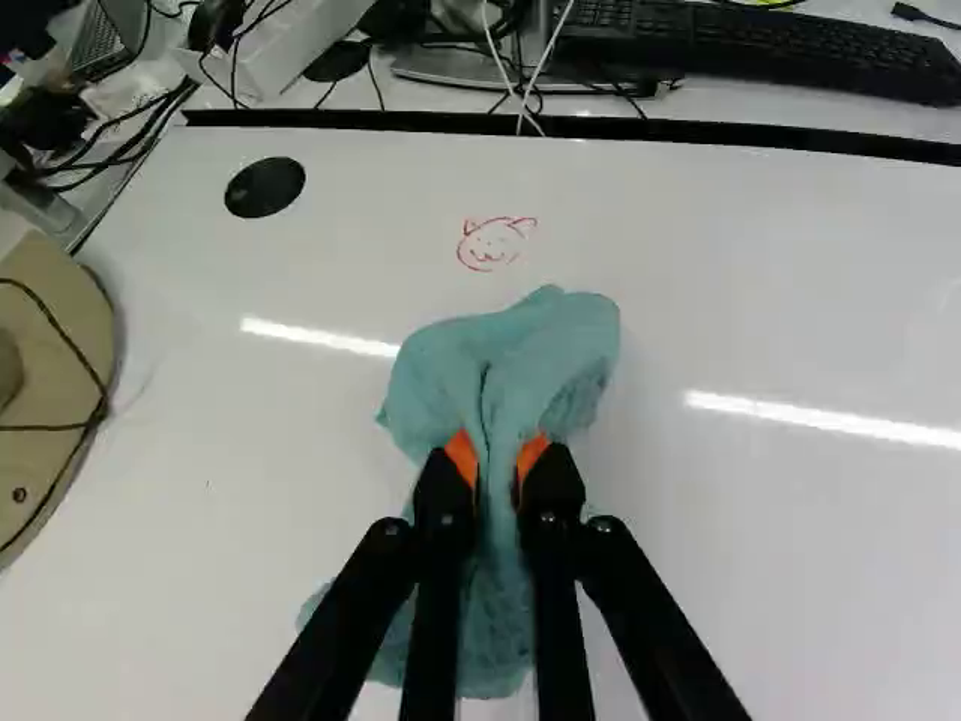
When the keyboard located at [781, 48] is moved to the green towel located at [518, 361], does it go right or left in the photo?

left

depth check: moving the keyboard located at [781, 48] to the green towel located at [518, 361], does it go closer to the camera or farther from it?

closer

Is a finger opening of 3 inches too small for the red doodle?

no

